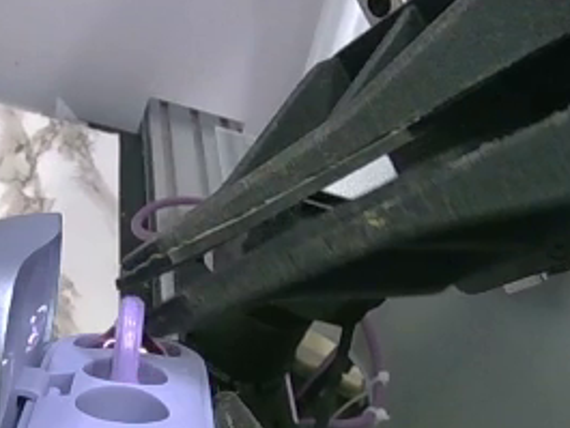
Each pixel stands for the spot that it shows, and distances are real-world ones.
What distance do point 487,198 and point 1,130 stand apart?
0.58 meters

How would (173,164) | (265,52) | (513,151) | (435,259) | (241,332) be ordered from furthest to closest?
(265,52) > (173,164) > (241,332) > (435,259) > (513,151)

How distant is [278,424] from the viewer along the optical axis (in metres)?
0.51

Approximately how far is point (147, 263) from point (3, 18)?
2.032 ft

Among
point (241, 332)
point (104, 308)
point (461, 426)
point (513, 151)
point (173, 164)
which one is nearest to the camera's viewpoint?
point (513, 151)

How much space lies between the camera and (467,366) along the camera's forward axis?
2.162ft

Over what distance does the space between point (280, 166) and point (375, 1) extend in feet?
0.27

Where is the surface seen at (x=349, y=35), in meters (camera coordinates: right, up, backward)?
(0.032, 0.093, -0.466)

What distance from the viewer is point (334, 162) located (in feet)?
0.43

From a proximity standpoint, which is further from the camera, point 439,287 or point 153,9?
point 153,9

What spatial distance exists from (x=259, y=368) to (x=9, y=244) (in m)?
0.42

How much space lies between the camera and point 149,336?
0.14 metres

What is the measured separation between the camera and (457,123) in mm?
140

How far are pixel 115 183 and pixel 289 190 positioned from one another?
54.3cm

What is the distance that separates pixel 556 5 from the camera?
0.438 ft

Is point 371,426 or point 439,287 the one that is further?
point 371,426

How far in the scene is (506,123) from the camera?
14.0 centimetres

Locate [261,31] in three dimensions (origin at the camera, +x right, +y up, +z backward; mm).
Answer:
(-22, 154, -744)

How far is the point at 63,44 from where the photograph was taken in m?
0.72

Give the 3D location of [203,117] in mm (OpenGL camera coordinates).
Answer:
(-76, 88, -786)

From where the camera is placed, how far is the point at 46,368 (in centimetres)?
11.9

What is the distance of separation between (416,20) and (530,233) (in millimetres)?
46

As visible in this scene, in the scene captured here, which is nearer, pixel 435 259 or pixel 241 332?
pixel 435 259
